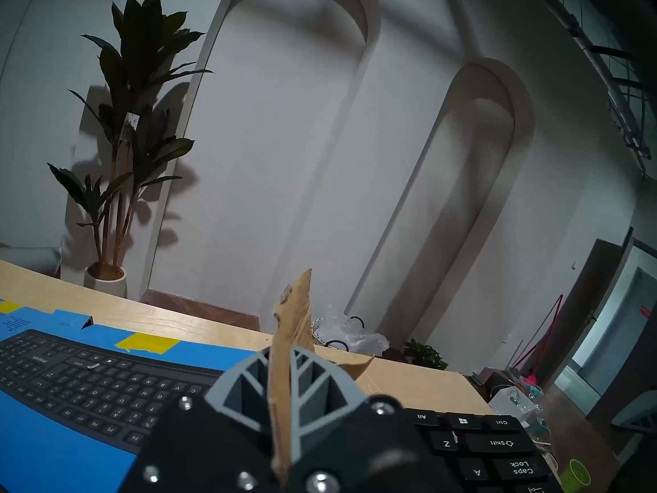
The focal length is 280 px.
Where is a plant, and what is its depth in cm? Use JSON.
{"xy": [424, 356], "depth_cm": 192.8}
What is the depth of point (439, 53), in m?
1.323
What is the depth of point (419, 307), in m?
2.239
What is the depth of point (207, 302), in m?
1.947
